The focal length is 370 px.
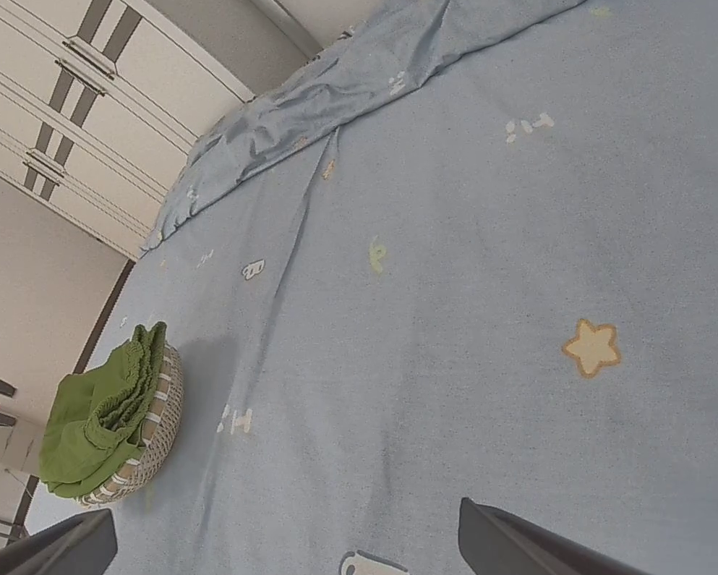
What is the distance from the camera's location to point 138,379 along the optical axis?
0.38 m

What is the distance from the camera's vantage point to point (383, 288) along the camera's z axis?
1.200 feet

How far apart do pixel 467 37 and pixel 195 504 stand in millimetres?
705

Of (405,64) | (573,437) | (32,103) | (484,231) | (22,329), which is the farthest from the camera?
(22,329)

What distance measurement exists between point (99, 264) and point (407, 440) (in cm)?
257.8

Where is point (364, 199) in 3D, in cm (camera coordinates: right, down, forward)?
(0.9, -10.8, 47.0)

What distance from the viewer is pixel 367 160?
0.52 meters

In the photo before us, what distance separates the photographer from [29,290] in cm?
179.8

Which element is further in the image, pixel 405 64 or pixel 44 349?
pixel 44 349

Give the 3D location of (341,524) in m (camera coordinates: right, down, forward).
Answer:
(-0.007, 0.173, 0.245)

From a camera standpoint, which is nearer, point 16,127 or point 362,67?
point 362,67

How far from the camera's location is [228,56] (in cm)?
115.2

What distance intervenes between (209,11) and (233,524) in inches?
60.69

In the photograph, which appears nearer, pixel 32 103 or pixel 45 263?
pixel 32 103

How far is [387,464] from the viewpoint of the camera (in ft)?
0.84

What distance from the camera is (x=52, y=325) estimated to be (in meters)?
1.90

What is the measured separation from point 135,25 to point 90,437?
52.04 inches

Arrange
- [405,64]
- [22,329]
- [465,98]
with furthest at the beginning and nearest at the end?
[22,329]
[405,64]
[465,98]

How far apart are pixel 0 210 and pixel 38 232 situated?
0.29 m

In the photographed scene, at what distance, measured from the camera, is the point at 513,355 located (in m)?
0.25

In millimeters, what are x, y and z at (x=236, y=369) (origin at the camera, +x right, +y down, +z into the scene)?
(-146, 98, 429)

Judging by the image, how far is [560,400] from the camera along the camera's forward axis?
0.22m

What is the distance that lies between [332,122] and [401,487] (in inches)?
23.69
